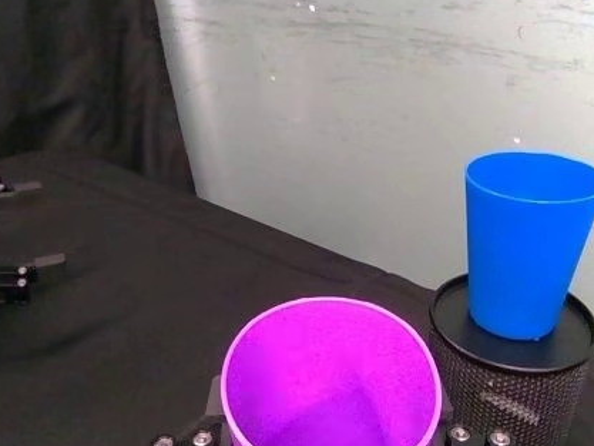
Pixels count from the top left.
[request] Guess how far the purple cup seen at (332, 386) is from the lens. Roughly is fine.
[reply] 171 mm.
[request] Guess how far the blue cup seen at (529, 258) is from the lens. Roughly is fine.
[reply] 255 mm.
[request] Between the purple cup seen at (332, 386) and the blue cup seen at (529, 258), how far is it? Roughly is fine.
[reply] 132 mm.
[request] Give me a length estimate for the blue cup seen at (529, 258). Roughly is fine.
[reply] 95 mm.
